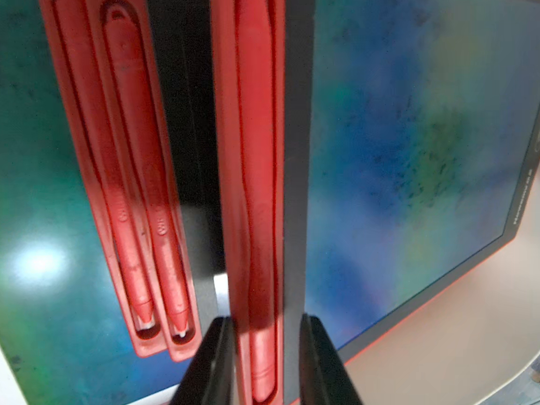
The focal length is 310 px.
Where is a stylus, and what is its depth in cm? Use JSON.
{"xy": [119, 29], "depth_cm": 9.1}
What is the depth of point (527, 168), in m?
0.188
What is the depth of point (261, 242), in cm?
9.2
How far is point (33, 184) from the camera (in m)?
0.100
